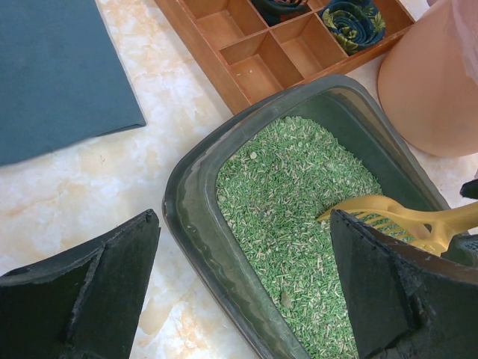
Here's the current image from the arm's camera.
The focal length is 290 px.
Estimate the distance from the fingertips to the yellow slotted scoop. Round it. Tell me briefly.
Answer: That's about 18 cm.
